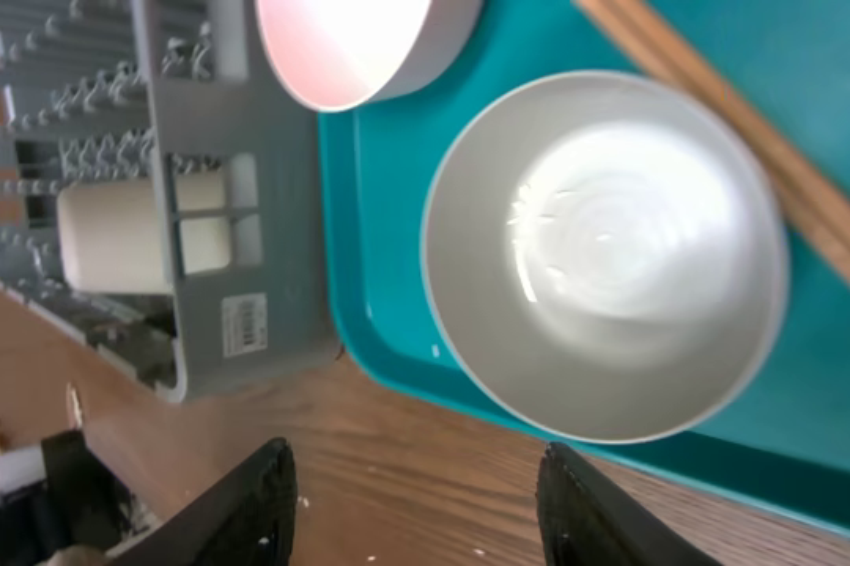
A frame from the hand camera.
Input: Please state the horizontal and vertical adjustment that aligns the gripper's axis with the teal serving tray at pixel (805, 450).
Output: right 0.132 m, then down 0.053 m
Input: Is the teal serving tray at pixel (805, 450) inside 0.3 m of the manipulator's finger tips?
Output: yes
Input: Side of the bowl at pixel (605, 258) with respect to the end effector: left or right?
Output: right
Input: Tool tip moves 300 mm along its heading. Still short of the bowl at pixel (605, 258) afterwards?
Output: no
